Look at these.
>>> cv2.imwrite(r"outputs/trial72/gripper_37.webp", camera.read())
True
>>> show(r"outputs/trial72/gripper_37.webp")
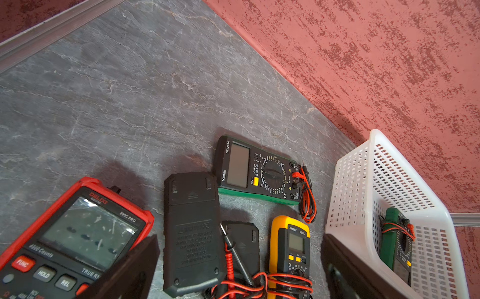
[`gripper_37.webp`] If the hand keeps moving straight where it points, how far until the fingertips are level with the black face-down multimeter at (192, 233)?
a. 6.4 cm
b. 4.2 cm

a.

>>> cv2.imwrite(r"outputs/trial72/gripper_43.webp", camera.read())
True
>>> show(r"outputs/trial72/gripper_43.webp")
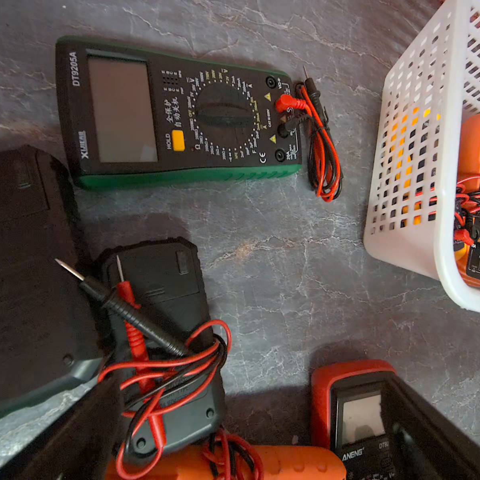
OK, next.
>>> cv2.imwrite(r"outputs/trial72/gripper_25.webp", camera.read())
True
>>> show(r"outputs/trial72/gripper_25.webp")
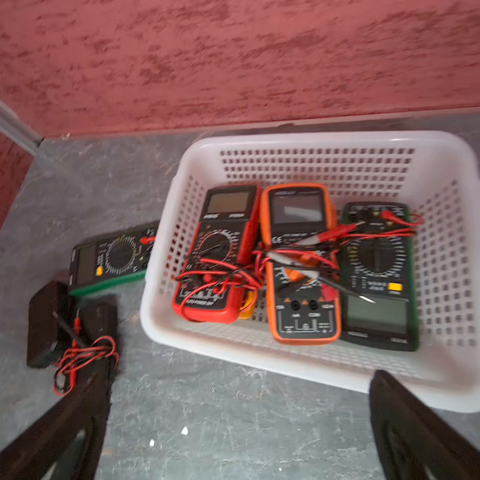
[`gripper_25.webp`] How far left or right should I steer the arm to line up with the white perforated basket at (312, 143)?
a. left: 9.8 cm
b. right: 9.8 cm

b.

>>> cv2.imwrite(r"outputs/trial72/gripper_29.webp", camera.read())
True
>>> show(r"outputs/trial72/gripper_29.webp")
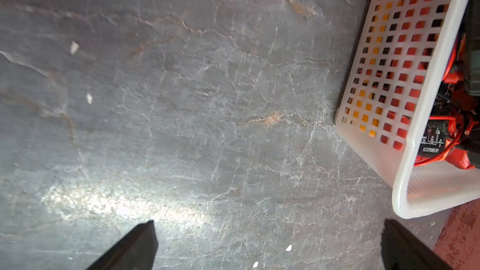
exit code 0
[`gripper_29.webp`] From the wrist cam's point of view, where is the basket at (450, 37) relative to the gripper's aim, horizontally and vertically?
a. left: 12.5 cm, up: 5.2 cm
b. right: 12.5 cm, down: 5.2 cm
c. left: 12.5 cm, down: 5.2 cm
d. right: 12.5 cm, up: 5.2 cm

d.

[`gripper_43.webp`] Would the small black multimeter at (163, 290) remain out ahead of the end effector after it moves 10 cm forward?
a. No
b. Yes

a.

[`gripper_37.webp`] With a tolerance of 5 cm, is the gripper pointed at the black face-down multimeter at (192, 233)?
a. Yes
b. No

b.

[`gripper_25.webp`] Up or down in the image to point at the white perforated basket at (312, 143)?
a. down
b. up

b.

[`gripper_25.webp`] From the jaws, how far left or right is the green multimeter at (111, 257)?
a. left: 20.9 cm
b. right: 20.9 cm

a.

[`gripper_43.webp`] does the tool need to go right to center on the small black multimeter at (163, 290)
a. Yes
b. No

b.

